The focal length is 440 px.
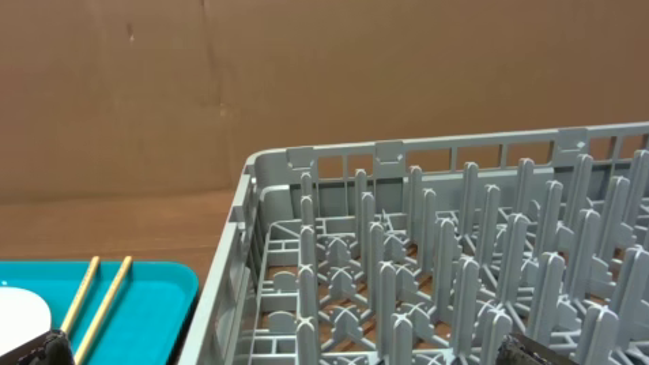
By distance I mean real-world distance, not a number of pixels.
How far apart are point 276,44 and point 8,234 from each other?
0.432 meters

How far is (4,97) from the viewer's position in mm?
581

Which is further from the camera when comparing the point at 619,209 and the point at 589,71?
the point at 589,71

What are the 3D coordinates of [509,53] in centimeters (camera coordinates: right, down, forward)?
(22.2, -15.6, 56.1)

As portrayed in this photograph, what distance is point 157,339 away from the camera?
1.166 feet

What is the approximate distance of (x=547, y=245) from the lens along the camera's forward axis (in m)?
0.402

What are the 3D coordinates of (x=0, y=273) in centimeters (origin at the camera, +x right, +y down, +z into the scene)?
(-34.8, 9.7, 43.8)

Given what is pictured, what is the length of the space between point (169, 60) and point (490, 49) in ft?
1.317

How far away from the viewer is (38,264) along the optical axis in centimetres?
43.6

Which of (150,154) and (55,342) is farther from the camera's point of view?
(150,154)

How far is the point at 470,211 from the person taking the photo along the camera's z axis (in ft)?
1.483

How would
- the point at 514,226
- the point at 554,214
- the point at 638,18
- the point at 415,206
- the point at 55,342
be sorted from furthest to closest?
1. the point at 638,18
2. the point at 415,206
3. the point at 554,214
4. the point at 514,226
5. the point at 55,342

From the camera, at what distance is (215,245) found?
1.623 feet

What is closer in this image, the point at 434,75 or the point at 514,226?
the point at 514,226

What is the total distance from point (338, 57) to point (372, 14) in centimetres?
6.4

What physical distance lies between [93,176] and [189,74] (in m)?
0.222

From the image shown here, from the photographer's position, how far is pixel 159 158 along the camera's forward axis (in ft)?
2.018

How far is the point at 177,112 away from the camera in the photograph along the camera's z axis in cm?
58.8

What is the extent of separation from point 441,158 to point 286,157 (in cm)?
16.9

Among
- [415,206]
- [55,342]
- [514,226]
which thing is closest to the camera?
[55,342]

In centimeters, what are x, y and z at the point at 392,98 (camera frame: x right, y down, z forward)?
(8.5, -10.7, 58.0)

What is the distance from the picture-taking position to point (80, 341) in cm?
35.1

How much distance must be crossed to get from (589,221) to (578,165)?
0.427ft
